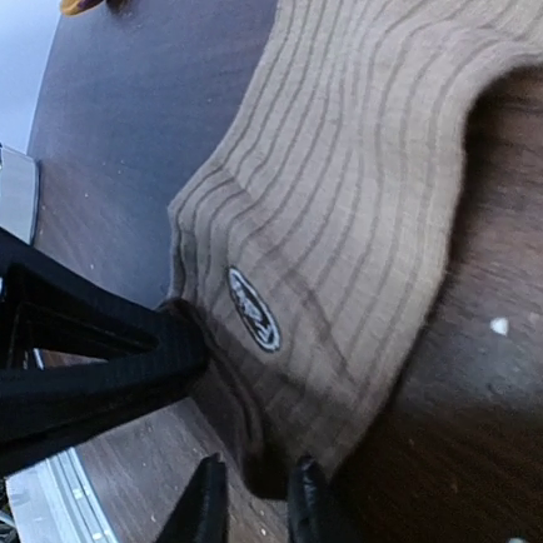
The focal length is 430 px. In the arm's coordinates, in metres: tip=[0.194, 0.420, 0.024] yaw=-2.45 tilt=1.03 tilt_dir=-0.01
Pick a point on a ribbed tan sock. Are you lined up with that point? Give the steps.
Ribbed tan sock: pixel (313, 222)
Spot straight below the gripper: (282, 468)
Offset right in the image ≈ 0.016 m
Offset up in the image ≈ 0.060 m
Image right, in the arm's axes = (cos(yaw), sin(yaw)) = (cos(-2.45), sin(-2.45)) = (-0.770, -0.638)
Image up, in the arm's axes = (-sin(yaw), cos(yaw)) = (0.638, -0.770)
Move = offset right × image right + offset up × image up = 0.016 × (-0.770, -0.638) + 0.060 × (0.638, -0.770) = (0.026, -0.056) m
Goal = tip + move = (0.194, 0.420) + (0.026, -0.056) = (0.220, 0.364) m
Distance to move = √(0.026² + (-0.056)²) = 0.062 m
Lined up (within 0.02 m)? 0.062 ≥ 0.02, so no
